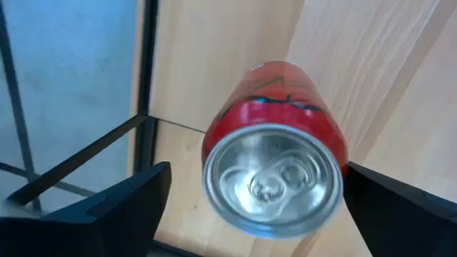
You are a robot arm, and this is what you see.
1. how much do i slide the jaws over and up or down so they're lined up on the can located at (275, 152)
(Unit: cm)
Right: 0.7 centimetres and up: 1.8 centimetres.
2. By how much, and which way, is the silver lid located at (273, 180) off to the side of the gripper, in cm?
Right: 0.7 centimetres.
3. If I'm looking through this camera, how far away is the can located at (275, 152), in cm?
8.8 centimetres.
